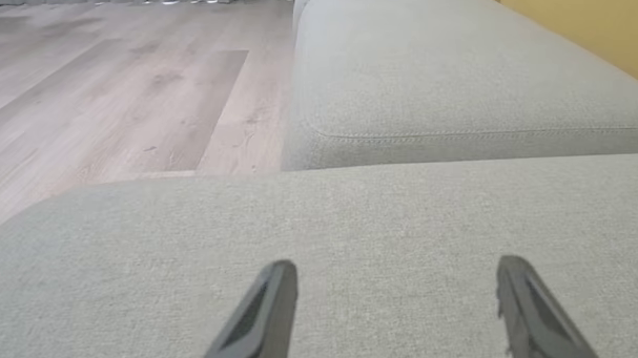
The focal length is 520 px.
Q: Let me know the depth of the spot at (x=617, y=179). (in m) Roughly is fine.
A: The camera is 0.41 m from the spot at (x=617, y=179).
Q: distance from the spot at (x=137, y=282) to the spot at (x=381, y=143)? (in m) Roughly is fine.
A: Around 0.37 m.
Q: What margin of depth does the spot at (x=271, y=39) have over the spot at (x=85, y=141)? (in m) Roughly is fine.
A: I'd say 1.07 m.
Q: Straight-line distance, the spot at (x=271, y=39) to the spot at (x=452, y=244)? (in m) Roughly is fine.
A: Around 2.42 m, point to point.
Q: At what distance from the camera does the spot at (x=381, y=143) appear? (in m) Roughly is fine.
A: 0.63 m.
